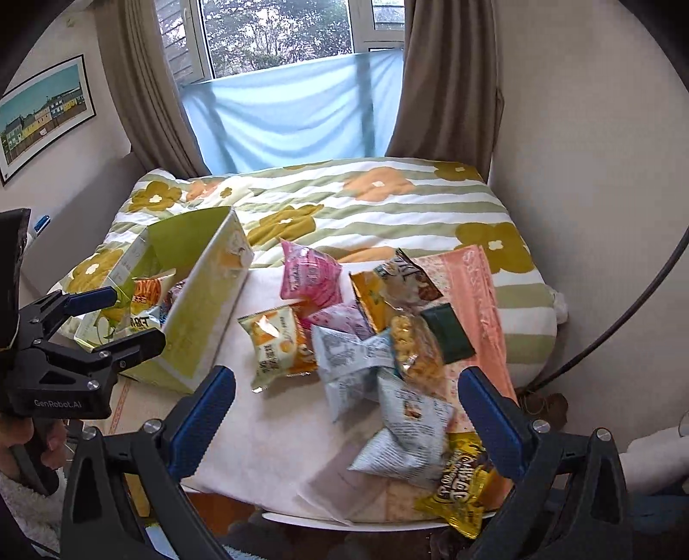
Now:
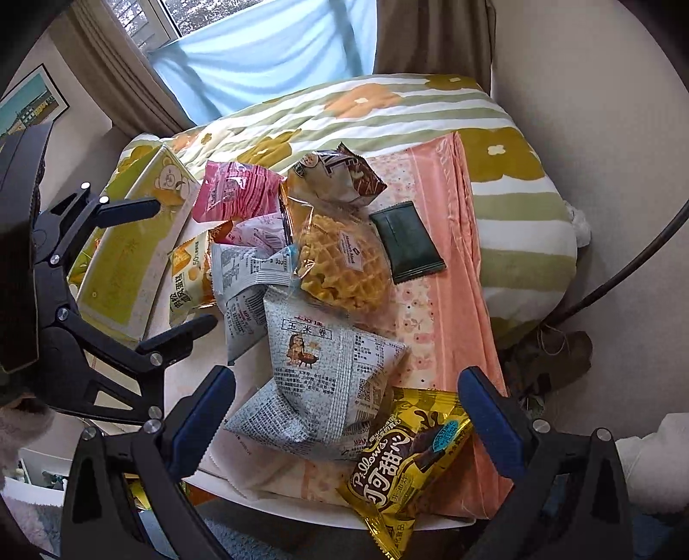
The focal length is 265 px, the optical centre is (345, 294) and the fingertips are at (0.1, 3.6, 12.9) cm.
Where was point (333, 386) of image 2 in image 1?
[433, 431]
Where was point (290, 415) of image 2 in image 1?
[404, 452]
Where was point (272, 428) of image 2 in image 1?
[396, 461]
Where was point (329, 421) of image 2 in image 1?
[434, 451]
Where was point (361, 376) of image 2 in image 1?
[443, 424]
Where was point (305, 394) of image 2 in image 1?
[421, 437]
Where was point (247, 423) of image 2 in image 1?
[374, 462]
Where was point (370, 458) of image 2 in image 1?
[450, 474]
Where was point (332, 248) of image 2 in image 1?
[417, 342]
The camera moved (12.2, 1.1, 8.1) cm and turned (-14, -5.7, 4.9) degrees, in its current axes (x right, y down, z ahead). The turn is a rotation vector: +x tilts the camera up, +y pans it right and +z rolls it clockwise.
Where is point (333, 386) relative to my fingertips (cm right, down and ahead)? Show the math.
Match in image 1: (433, 431)
Lens distortion: too large to triangulate
Estimated depth: about 15.4 cm
Right of the camera: about -0.7 cm
Down from the camera: about 5.6 cm
Offset = (right, down, depth) - fingertips = (-0.7, 5.6, 15.4) - (0.1, 3.6, 12.9) = (-0.8, 2.0, 2.5) cm
Between the fingers? no
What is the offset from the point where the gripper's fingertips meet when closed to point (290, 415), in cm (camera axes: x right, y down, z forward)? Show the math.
Match in image 1: (404, 452)
Lens distortion: too large to triangulate
Estimated depth: about 15.3 cm
Right of the camera: about -3.5 cm
Down from the camera: about 7.7 cm
Offset = (right, down, depth) - fingertips = (-3.5, 7.7, 15.3) - (0.1, 3.6, 12.9) = (-3.6, 4.1, 2.4) cm
Between the fingers? no
